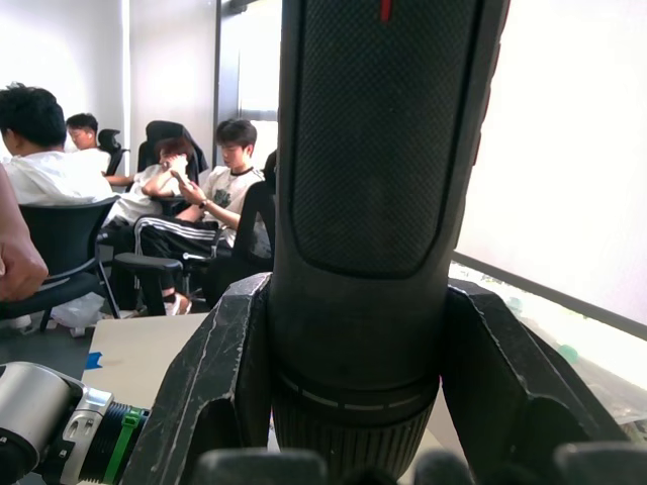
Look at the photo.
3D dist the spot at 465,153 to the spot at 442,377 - 4.9 cm
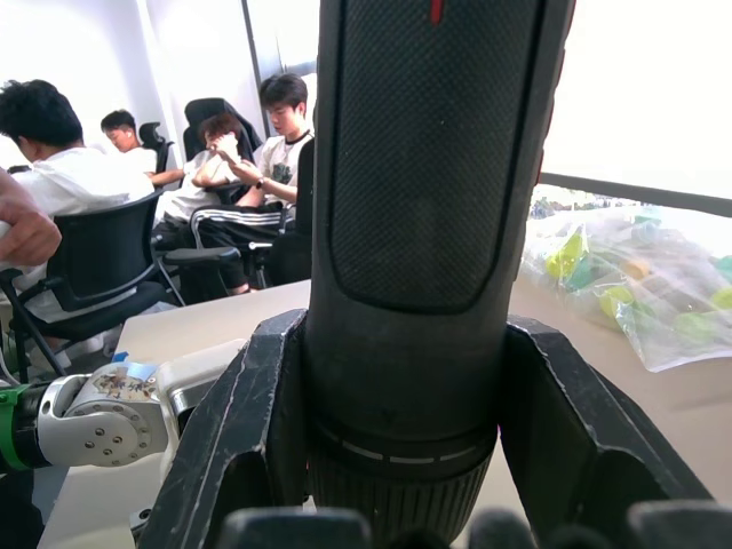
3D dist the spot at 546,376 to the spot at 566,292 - 51.6 cm
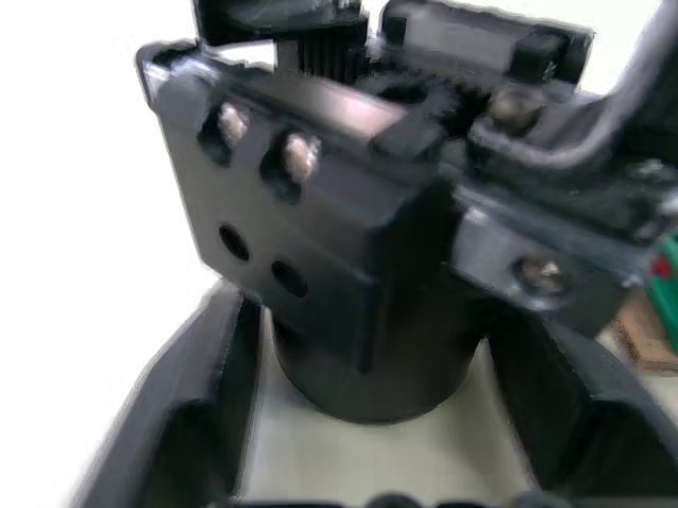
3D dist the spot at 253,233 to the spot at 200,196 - 1.1 cm
